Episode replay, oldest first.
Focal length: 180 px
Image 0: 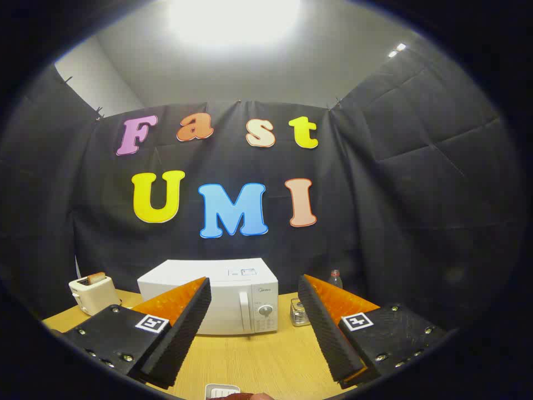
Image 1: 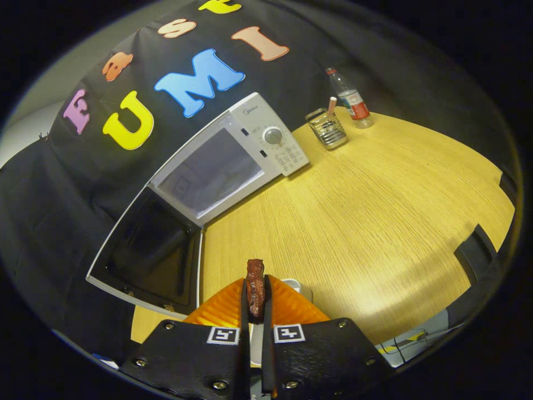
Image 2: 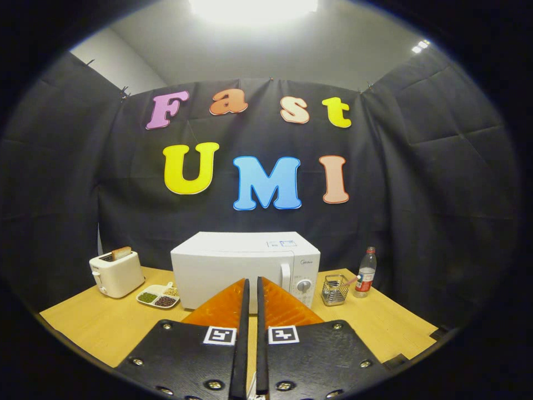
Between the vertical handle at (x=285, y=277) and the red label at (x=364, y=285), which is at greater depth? The red label sits farther back.
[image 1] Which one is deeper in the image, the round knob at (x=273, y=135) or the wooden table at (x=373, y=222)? Farther: the round knob
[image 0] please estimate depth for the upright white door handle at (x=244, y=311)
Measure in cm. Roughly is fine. It's about 39 centimetres away.
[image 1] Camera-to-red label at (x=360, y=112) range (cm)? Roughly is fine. Approximately 39 centimetres.
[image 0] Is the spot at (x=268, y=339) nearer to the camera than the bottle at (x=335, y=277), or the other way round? The nearer one is the spot at (x=268, y=339).
